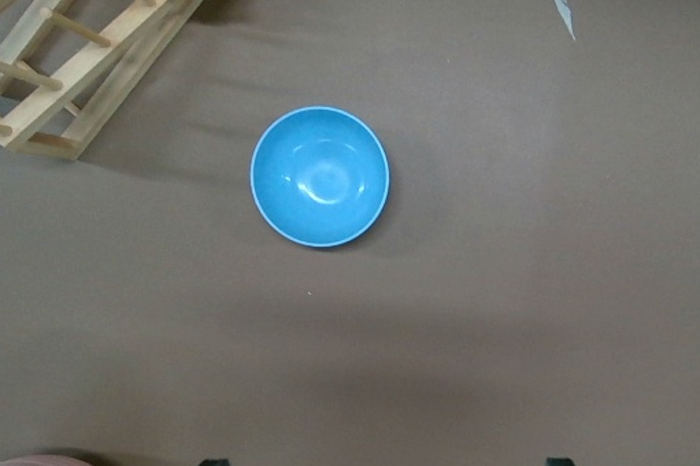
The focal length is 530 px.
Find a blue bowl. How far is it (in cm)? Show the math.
Pixel: (319, 176)
Endpoints: (319, 107), (319, 247)
Apparent span = 247 - 107 = 140 px
Physical span ~ 13.6 cm
Depth = focal length * physical span / apparent span = 530 * 13.6 / 140 = 51.5 cm
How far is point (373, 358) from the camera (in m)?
0.584
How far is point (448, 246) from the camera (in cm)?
57.0
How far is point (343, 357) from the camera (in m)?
0.584
